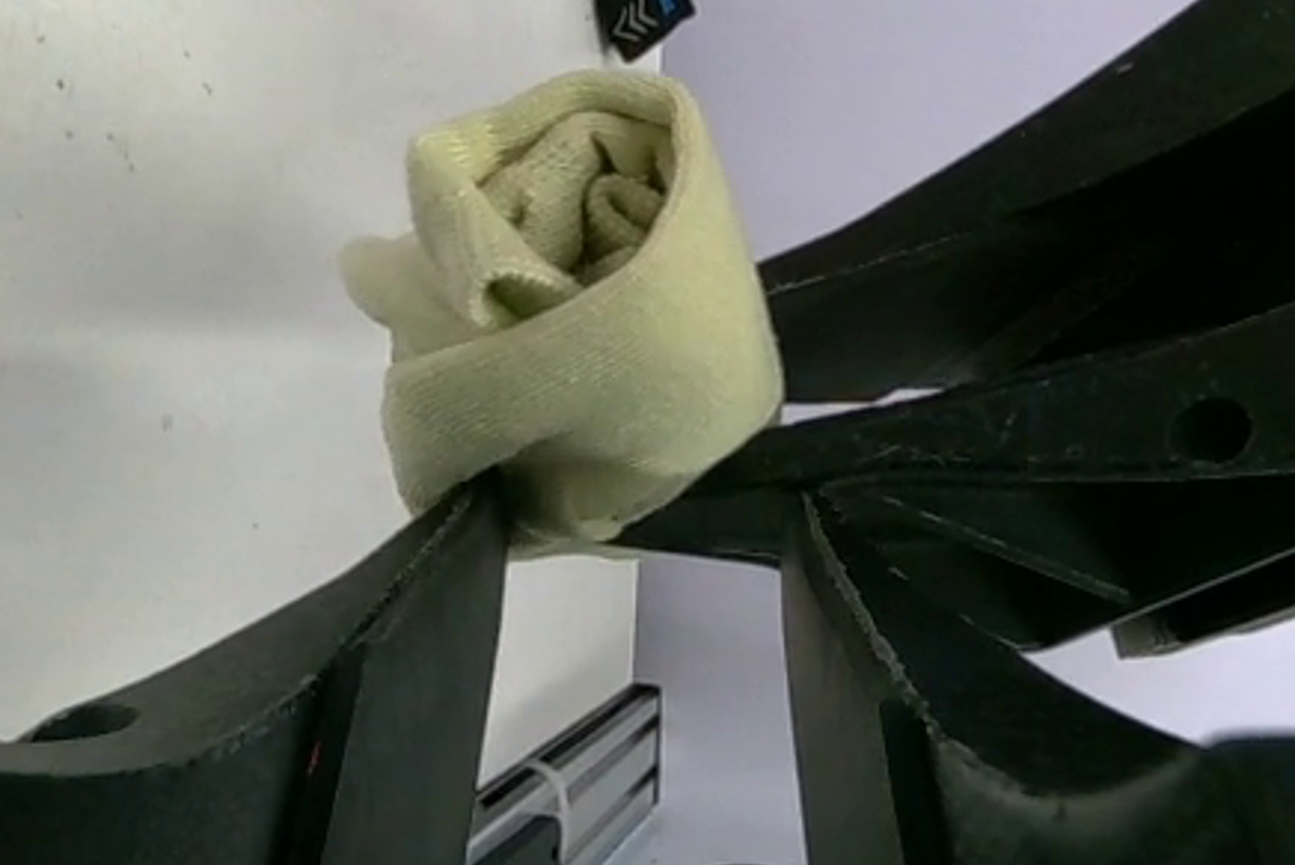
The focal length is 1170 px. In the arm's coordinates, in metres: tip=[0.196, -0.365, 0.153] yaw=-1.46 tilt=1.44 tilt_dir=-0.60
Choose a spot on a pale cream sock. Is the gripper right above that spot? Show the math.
Pale cream sock: pixel (574, 310)
Where the gripper would land: (638, 508)
Offset right in the picture ~ -0.034 m
Offset up in the picture ~ 0.025 m
Picture right, in the arm's axes = (cos(yaw), sin(yaw)) = (cos(-1.46), sin(-1.46)) = (0.111, -0.994)
Picture up, in the arm's axes = (-sin(yaw), cos(yaw)) = (0.994, 0.111)
Move = offset right * picture right + offset up * picture up = -0.034 * (0.111, -0.994) + 0.025 * (0.994, 0.111) = (0.021, 0.037) m
Target = tip + move = (0.196, -0.365) + (0.021, 0.037) = (0.217, -0.328) m
Distance to move = sqrt(0.021**2 + 0.037**2) = 0.043 m
Lined up (within 0.02 m)? 0.043 >= 0.02, so no
